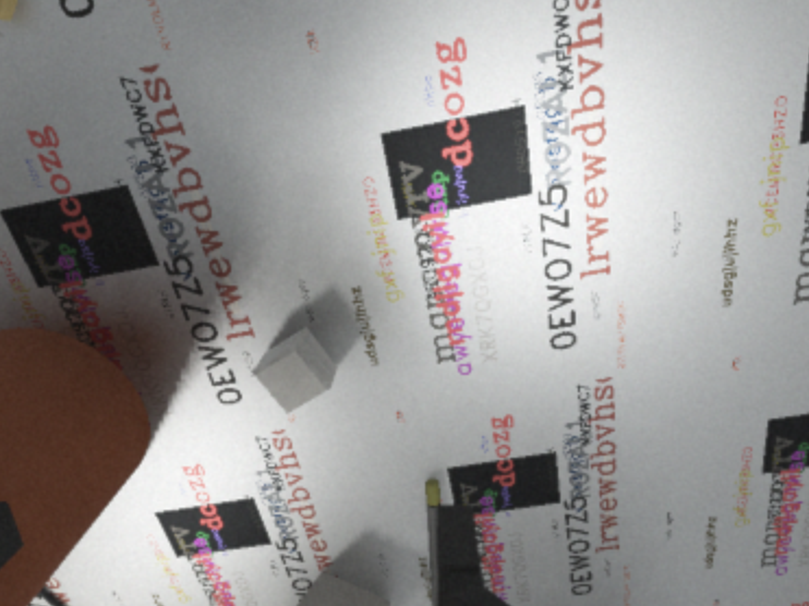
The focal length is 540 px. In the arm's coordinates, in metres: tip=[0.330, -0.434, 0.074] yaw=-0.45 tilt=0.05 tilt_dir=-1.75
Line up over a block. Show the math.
Block: at (295, 371)
Spot straight below the gripper: (299, 370)
Gap right in the picture ≈ -0.002 m
Gap up in the picture ≈ -0.001 m
Picture right, in the arm's axes = (cos(yaw), sin(yaw)) = (cos(-0.45), sin(-0.45)) = (0.900, -0.435)
Picture up, in the arm's axes = (-sin(yaw), cos(yaw)) = (0.435, 0.900)
Move = gap right × picture right + gap up × picture up = -0.002 × (0.900, -0.435) + (-0.001) × (0.435, 0.900) = (-0.002, 0.000) m
Target = tip + move = (0.330, -0.434) + (-0.002, 0.000) = (0.328, -0.434) m
Distance to move = √((-0.002)² + 0.000²) = 0.002 m
Lined up already (within 0.02 m)? 0.002 < 0.02, so yes
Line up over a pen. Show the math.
Pen: at (432, 502)
Spot straight below the gripper: (299, 370)
Gap right in the picture ≈ 0.054 m
Gap up in the picture ≈ -0.079 m
Picture right, in the arm's axes = (cos(yaw), sin(yaw)) = (cos(-0.45), sin(-0.45)) = (0.900, -0.435)
Picture up, in the arm's axes = (-sin(yaw), cos(yaw)) = (0.435, 0.900)
Move = gap right × picture right + gap up × picture up = 0.054 × (0.900, -0.435) + (-0.079) × (0.435, 0.900) = (0.014, -0.095) m
Target = tip + move = (0.330, -0.434) + (0.014, -0.095) = (0.344, -0.529) m
Distance to move = √(0.014² + (-0.095)²) = 0.096 m
Lined up already (within 0.02 m)? 0.096 ≥ 0.02, so no
